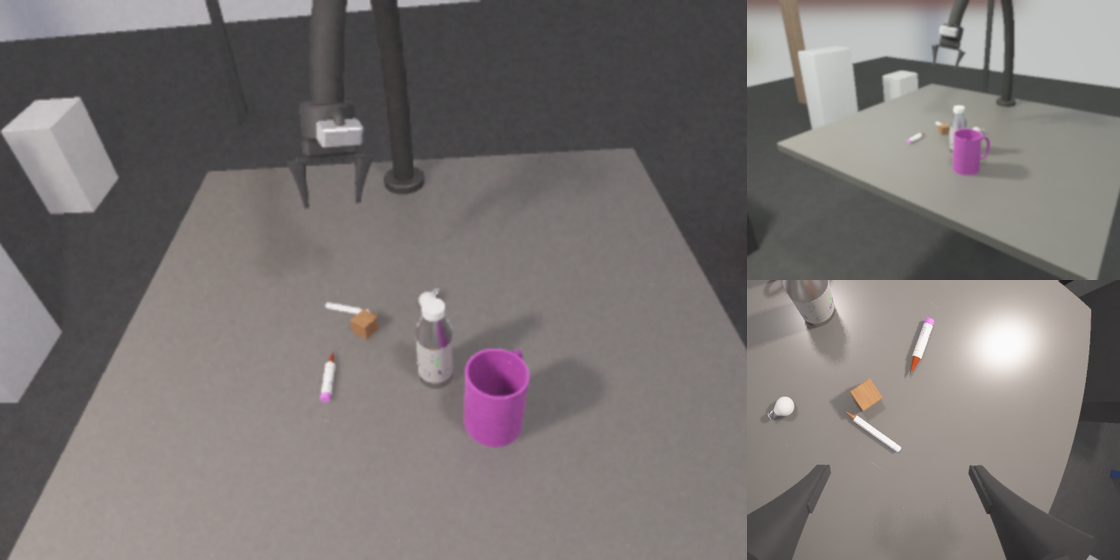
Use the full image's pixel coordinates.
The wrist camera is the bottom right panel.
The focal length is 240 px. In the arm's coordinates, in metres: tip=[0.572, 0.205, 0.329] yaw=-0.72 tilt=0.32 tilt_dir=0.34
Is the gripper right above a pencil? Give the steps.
Pencil: at (874, 432)
Where the gripper would land: (874, 426)
Error right in the image ≈ 0.000 m
Error up in the image ≈ -0.006 m
Image right, in the arm's axes = (cos(yaw), sin(yaw)) = (cos(-0.72), sin(-0.72)) = (0.752, -0.659)
Image up, in the arm's axes = (-sin(yaw), cos(yaw)) = (0.659, 0.752)
Move = error right × image right + error up × image up = 0.000 × (0.752, -0.659) + (-0.006) × (0.659, 0.752) = (-0.004, -0.005) m
New position = tip + move = (0.572, 0.205) + (-0.004, -0.005) = (0.568, 0.200) m
Length of the move = √((-0.004)² + (-0.005)²) = 0.006 m
Lined up (within 0.02 m)? 0.006 < 0.02, so yes
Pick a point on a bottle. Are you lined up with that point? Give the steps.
Bottle: at (807, 285)
Where the gripper would land: (874, 426)
Error right in the image ≈ -0.079 m
Error up in the image ≈ 0.154 m
Image right, in the arm's axes = (cos(yaw), sin(yaw)) = (cos(-0.72), sin(-0.72)) = (0.752, -0.659)
Image up, in the arm's axes = (-sin(yaw), cos(yaw)) = (0.659, 0.752)
Move = error right × image right + error up × image up = -0.079 × (0.752, -0.659) + 0.154 × (0.659, 0.752) = (0.042, 0.168) m
New position = tip + move = (0.572, 0.205) + (0.042, 0.168) = (0.614, 0.373) m
Length of the move = √(0.042² + 0.168²) = 0.173 m
Lined up (within 0.02 m)? 0.173 ≥ 0.02, so no
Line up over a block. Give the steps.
Block: at (866, 395)
Where the gripper would land: (874, 426)
Error right in the image ≈ -0.012 m
Error up in the image ≈ 0.044 m
Image right, in the arm's axes = (cos(yaw), sin(yaw)) = (cos(-0.72), sin(-0.72)) = (0.752, -0.659)
Image up, in the arm's axes = (-sin(yaw), cos(yaw)) = (0.659, 0.752)
Move = error right × image right + error up × image up = -0.012 × (0.752, -0.659) + 0.044 × (0.659, 0.752) = (0.020, 0.041) m
New position = tip + move = (0.572, 0.205) + (0.020, 0.041) = (0.592, 0.246) m
Length of the move = √(0.020² + 0.041²) = 0.046 m
Lined up to begin with (within 0.02 m)? 0.046 ≥ 0.02, so no
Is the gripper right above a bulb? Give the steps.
Bulb: at (782, 407)
Where the gripper would land: (874, 426)
Error right in the image ≈ -0.127 m
Error up in the image ≈ 0.027 m
Image right, in the arm's axes = (cos(yaw), sin(yaw)) = (cos(-0.72), sin(-0.72)) = (0.752, -0.659)
Image up, in the arm's axes = (-sin(yaw), cos(yaw)) = (0.659, 0.752)
Move = error right × image right + error up × image up = -0.127 × (0.752, -0.659) + 0.027 × (0.659, 0.752) = (-0.078, 0.104) m
New position = tip + move = (0.572, 0.205) + (-0.078, 0.104) = (0.494, 0.309) m
Length of the move = √((-0.078)² + 0.104²) = 0.130 m
Lined up (within 0.02 m)? 0.130 ≥ 0.02, so no
